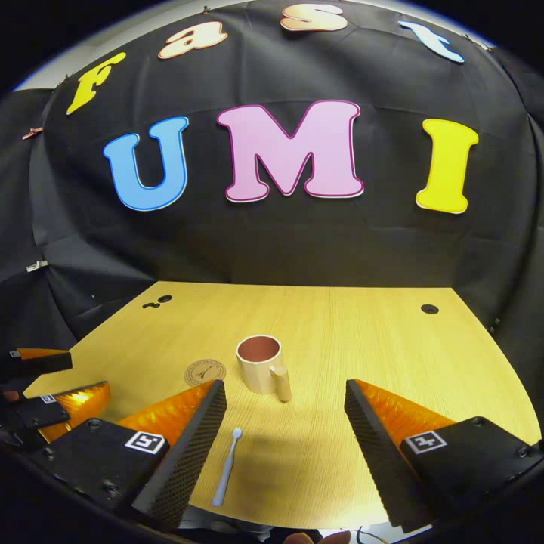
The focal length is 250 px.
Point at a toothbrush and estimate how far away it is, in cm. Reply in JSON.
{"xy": [238, 431], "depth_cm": 30.1}
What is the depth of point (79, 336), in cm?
77.5
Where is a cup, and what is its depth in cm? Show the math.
Location: (258, 350)
Edge pixels: (240, 365), (282, 363)
Apparent span = √((282 - 240)² + (365 - 363)²) = 42 px
Physical span ≈ 6.3 cm
Depth = focal length × physical span / apparent span = 250 × 6.3 / 42 = 37.5 cm
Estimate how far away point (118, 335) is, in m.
0.548
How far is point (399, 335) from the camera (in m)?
0.492
